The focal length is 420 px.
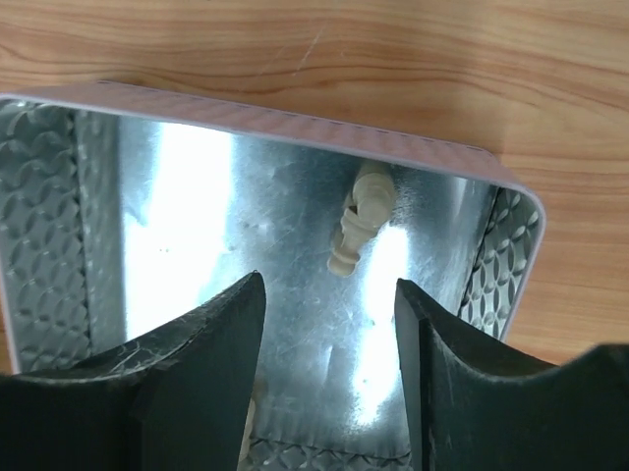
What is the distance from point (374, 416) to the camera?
0.708ft

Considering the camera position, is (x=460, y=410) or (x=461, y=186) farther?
(x=461, y=186)

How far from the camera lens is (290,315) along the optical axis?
0.198 meters

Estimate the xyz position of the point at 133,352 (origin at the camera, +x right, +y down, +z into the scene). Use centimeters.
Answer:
(-3.5, 2.3, 8.5)

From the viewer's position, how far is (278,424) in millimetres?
224

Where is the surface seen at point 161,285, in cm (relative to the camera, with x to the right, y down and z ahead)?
(-7.0, 2.3, 19.8)

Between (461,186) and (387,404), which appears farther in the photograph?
(387,404)

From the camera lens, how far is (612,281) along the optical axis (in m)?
0.175

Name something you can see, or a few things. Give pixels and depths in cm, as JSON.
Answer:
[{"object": "open metal tin", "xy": [40, 195], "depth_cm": 16.0}]

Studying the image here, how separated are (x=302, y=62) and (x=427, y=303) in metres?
0.100

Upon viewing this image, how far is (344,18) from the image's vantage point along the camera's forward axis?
0.149 meters

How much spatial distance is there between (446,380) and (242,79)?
0.135 meters

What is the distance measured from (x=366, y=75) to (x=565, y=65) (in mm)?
72

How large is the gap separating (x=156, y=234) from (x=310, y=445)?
0.452ft

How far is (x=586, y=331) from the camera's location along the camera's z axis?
0.187 metres

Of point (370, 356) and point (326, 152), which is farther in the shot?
point (370, 356)

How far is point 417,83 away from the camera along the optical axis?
154 mm

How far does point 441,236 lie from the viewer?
174 mm
